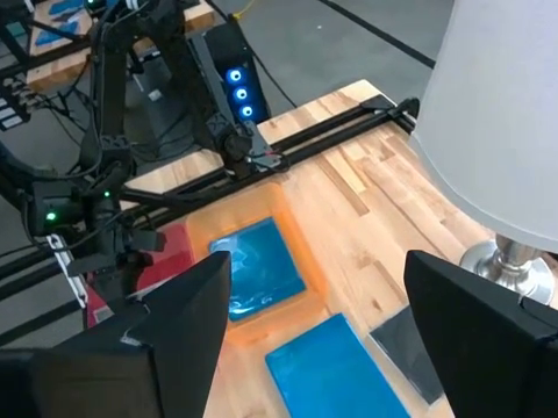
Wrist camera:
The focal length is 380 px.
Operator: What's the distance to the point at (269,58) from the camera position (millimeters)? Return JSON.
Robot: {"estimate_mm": 2972}
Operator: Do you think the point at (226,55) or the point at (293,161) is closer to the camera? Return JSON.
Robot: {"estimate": "point at (293,161)"}
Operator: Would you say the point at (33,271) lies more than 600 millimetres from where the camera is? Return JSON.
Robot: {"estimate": true}
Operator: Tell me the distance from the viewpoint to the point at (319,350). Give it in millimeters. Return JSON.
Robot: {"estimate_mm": 558}
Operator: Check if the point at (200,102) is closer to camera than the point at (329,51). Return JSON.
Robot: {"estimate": true}
